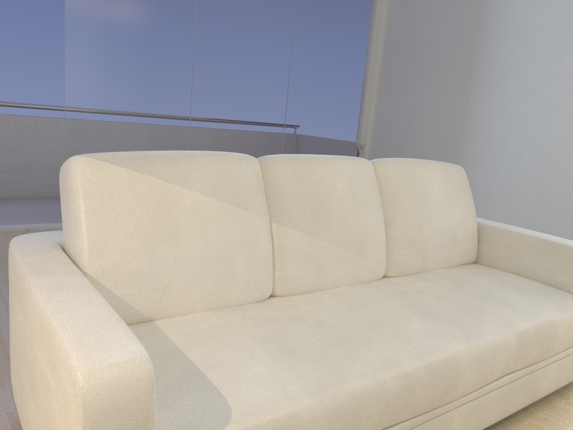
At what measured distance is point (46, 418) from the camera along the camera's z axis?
102 centimetres

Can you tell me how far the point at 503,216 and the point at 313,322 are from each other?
326 cm

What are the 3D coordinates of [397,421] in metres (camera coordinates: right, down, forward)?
(0.30, 0.56, 1.34)

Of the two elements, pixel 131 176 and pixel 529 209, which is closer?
pixel 131 176

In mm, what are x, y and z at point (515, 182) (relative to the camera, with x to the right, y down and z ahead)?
(1919, -269, 4156)

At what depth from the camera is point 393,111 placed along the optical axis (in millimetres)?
5174

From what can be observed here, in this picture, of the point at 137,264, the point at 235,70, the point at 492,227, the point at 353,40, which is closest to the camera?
the point at 137,264

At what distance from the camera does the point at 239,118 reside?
448 cm

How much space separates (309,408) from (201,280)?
1.82ft

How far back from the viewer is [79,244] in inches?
52.6

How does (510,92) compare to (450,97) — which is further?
(450,97)

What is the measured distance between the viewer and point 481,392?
1583mm

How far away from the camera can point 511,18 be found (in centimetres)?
412

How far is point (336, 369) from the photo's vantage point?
4.14 ft

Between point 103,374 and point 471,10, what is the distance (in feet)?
15.0

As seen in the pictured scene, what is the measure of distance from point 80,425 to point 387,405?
0.78 metres

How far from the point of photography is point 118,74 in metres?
3.77

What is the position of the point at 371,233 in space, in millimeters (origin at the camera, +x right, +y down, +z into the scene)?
(336, 72, 1968)

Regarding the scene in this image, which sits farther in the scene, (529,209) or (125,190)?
(529,209)

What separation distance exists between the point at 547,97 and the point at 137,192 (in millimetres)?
3623

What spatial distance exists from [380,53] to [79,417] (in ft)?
16.7

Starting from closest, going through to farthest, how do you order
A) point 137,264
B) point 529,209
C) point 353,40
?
point 137,264 < point 529,209 < point 353,40

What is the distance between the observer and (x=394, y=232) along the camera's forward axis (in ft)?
6.81
